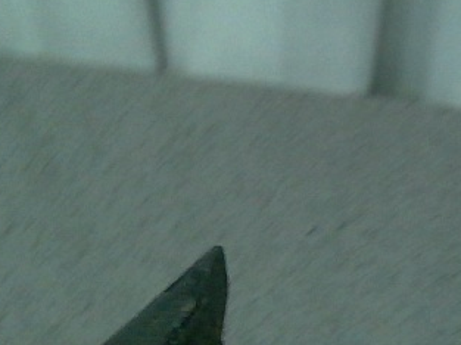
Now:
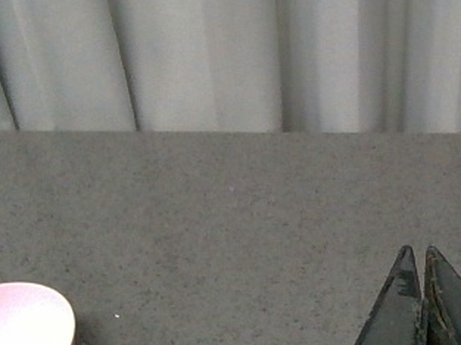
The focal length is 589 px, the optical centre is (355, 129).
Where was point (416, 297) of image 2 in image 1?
on the gripper
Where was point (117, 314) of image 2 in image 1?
out of view
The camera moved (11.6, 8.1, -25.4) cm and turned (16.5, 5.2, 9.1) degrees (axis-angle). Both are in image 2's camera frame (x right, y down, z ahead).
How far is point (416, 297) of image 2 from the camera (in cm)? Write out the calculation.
Match in image 1: it moves with the camera, so can't triangulate
Depth ≈ 8.5 cm
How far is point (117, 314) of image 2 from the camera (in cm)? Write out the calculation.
Match in image 1: out of view, so can't triangulate
Depth ≈ 46.1 cm
